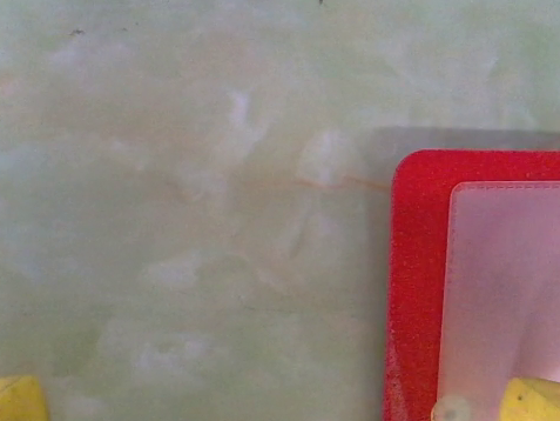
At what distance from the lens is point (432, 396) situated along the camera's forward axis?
0.318 feet

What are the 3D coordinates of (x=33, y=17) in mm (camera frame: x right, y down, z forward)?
(-50, -39, 93)

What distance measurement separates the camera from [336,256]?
0.321 feet

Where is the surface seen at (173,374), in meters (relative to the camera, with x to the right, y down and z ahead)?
(-0.022, 0.034, 0.094)

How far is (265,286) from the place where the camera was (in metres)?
0.10

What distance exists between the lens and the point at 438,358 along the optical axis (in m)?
0.10

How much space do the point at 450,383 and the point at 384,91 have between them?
0.208ft

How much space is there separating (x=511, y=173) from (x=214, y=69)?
0.215ft

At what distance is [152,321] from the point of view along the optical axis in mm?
94

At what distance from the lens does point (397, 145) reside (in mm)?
100

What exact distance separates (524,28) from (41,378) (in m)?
0.13

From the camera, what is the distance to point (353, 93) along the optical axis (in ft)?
0.33

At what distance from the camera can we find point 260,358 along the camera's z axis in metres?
0.10

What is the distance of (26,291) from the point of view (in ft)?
0.30

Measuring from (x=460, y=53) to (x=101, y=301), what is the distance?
0.303ft

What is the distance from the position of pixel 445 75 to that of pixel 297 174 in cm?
3.8

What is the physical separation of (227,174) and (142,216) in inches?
0.77

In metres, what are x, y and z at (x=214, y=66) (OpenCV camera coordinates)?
(-0.014, -0.030, 0.096)
